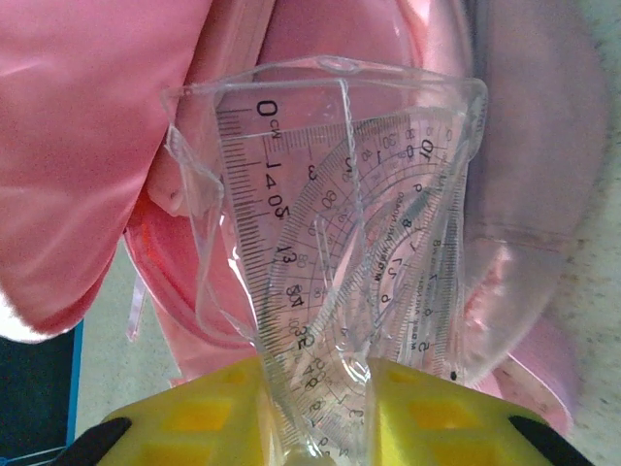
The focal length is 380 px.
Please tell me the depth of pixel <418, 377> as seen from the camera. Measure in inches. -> 3.0in
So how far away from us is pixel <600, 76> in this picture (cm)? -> 17.9cm
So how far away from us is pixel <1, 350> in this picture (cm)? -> 68.0cm
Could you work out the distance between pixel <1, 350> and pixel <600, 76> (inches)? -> 35.7in
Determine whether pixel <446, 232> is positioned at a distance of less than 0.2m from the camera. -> yes
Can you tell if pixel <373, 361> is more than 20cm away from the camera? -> no
